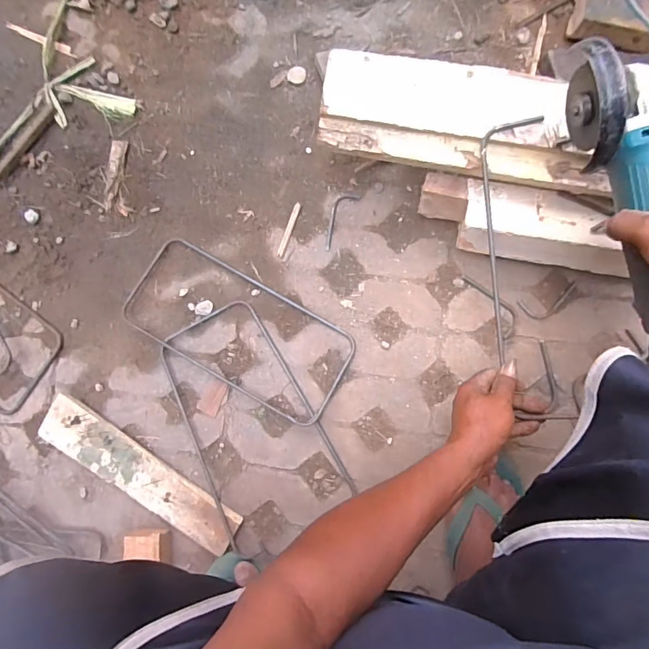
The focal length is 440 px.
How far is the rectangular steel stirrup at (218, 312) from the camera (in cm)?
68.3
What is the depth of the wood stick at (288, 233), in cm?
69.5
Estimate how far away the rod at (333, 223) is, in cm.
68.7
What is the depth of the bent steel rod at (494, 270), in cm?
53.3
